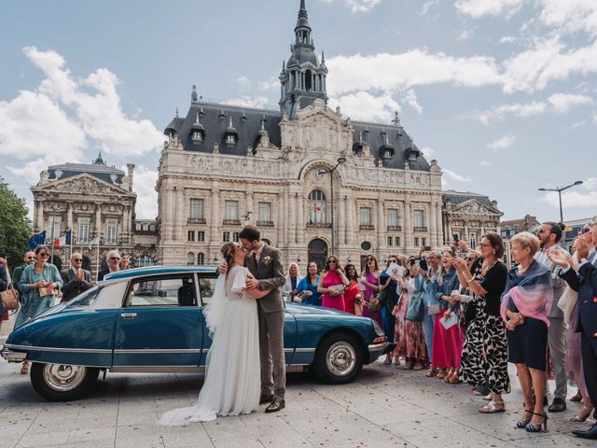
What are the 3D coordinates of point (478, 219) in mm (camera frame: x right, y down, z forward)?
(25157, -585, 62656)

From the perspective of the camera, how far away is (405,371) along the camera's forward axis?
8891 mm

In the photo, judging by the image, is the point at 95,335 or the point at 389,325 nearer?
the point at 95,335

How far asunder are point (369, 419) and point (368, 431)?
476mm

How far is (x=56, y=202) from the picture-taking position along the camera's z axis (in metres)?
48.0

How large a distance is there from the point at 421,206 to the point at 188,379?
5279 cm

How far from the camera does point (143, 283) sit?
22.8 ft

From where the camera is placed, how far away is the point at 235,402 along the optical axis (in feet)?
19.0

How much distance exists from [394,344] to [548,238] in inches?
129

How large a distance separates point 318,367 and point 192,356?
2.12 meters

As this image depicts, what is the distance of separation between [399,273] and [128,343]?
20.4 feet

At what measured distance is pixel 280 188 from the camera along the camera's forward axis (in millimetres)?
51125

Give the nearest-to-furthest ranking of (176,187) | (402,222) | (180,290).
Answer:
(180,290)
(176,187)
(402,222)

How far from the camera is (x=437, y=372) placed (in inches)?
336

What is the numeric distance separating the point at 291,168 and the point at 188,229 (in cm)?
1322

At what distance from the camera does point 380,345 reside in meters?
8.03

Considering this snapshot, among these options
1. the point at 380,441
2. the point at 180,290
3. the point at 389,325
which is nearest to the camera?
the point at 380,441

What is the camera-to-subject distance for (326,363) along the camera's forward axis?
300 inches

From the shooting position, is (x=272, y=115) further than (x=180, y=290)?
Yes

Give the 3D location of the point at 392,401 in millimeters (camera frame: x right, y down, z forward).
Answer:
(1371, 2599, 6574)

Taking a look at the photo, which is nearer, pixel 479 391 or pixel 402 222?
pixel 479 391

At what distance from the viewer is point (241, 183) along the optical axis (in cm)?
5006

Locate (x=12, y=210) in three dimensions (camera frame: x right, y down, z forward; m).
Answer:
(-27.13, -1.28, 42.66)
